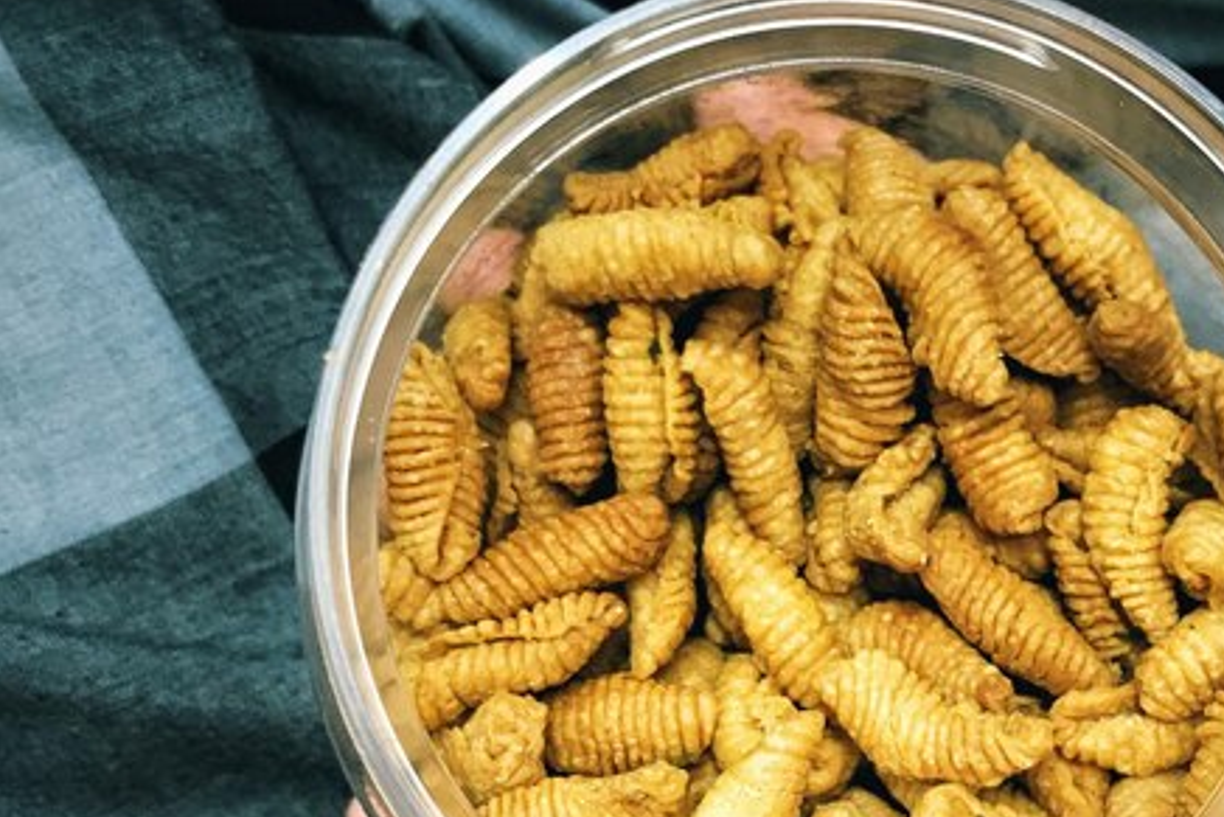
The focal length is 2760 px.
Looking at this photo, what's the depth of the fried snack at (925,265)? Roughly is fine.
About 28 centimetres.
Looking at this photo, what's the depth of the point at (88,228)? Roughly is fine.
About 33 centimetres.
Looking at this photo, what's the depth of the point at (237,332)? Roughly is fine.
About 33 centimetres.
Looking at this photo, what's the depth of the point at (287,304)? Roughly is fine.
About 33 centimetres.
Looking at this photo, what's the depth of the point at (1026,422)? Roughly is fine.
About 29 centimetres.
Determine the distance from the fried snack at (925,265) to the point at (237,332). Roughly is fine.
Roughly 10 centimetres.
